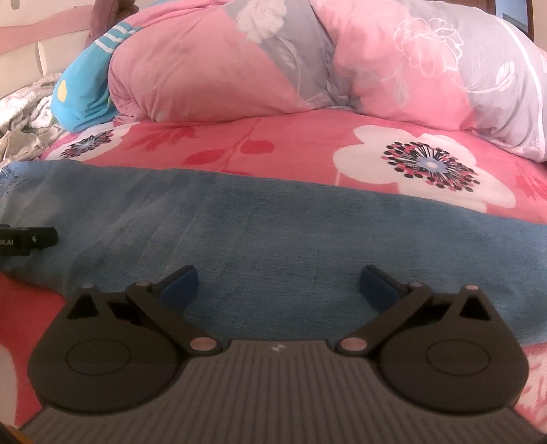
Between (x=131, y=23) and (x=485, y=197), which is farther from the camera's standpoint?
(x=131, y=23)

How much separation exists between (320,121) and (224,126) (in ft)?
0.515

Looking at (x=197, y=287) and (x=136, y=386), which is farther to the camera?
(x=197, y=287)

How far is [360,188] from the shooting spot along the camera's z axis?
239mm

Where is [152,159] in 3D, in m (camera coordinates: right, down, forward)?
(-0.174, -0.073, 0.317)

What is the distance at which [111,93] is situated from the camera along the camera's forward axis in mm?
423

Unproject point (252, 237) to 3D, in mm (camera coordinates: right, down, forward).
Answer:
(-18, 17, 176)

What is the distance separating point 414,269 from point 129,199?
0.779 ft

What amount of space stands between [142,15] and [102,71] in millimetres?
146

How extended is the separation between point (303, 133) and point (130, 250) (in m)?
0.283

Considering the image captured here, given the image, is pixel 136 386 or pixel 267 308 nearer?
pixel 136 386

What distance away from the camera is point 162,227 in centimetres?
17.9

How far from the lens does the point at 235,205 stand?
0.200m

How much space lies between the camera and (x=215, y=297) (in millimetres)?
137

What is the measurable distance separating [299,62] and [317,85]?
55 mm

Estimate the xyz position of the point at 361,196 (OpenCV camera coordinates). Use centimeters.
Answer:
(6.8, -1.3, 20.3)

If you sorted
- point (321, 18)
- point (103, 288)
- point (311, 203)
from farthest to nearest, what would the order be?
point (321, 18) > point (311, 203) > point (103, 288)

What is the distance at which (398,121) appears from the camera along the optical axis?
387 millimetres

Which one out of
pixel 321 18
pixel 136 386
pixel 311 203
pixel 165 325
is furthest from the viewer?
pixel 321 18

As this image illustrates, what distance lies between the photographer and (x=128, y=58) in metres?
0.348

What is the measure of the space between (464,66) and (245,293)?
0.409 meters

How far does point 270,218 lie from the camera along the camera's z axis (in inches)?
7.48

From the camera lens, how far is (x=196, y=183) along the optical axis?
0.222m
